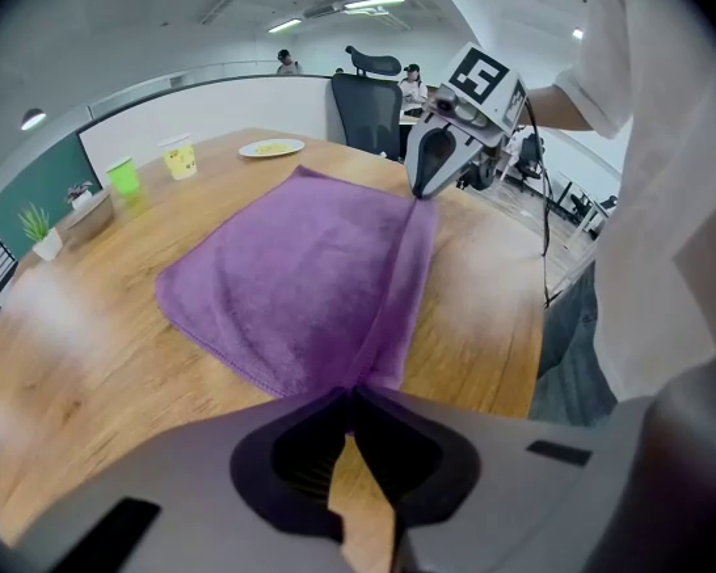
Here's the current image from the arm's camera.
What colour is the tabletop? The tabletop is a light wood brown.
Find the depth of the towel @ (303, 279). 167 millimeters
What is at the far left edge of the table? A small green plant in a white pot.
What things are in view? A cloth on a wooden table, two cups, a plate, potted plants, grippers, chairs and people are in view.
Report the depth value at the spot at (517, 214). 2233 millimeters
